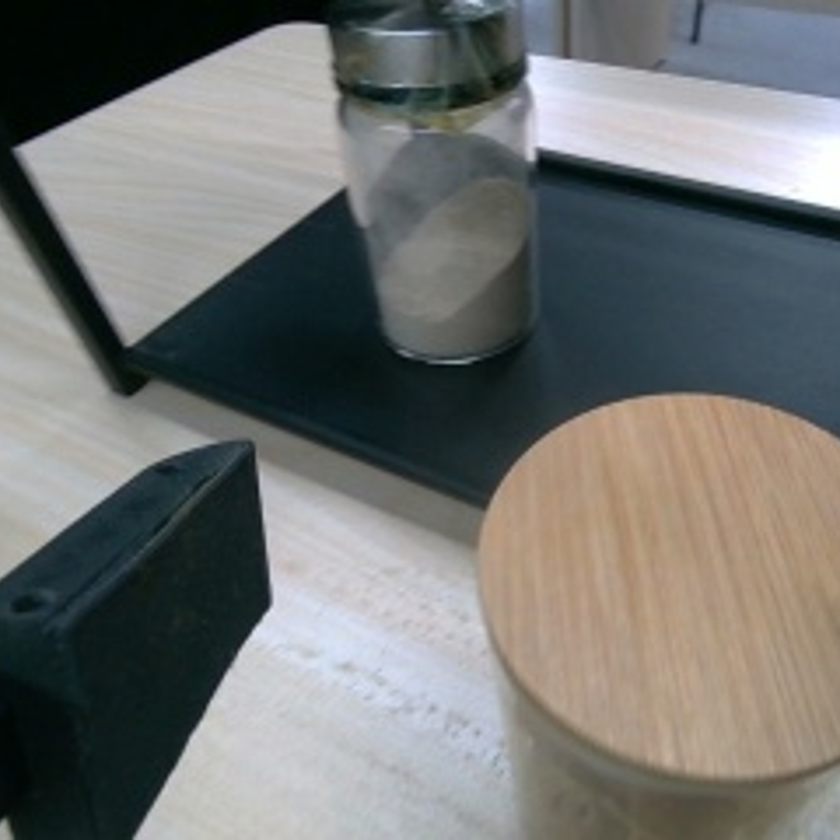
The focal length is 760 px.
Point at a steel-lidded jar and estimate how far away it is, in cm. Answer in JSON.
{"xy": [428, 57], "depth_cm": 24.0}
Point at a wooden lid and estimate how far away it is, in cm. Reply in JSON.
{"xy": [712, 565], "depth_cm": 15.6}
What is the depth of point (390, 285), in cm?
30.5
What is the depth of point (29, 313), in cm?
37.6
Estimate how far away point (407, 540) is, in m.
0.27
